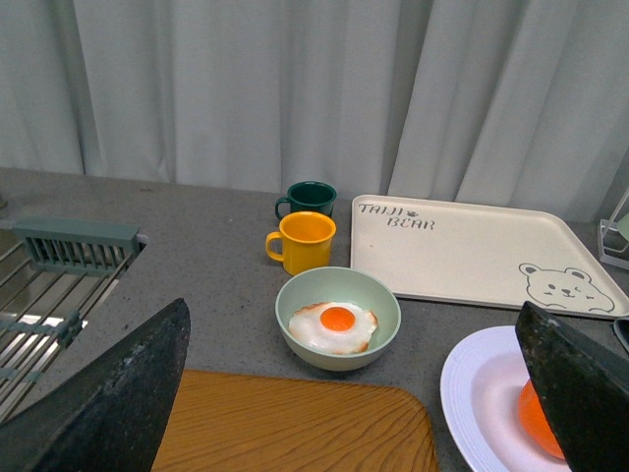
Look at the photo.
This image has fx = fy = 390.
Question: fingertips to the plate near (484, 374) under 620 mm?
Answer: yep

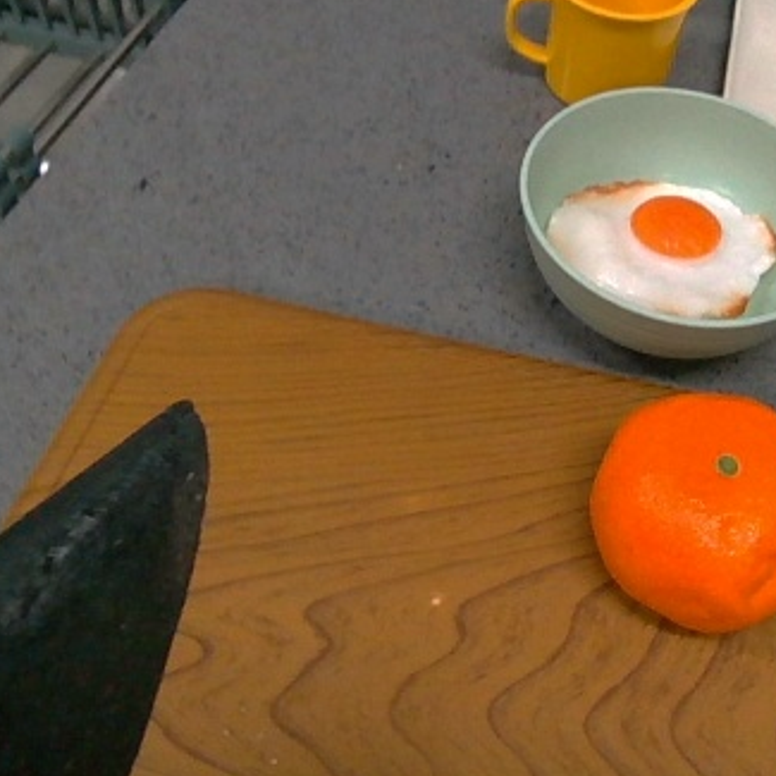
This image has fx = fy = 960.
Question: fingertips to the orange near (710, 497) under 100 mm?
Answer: nope

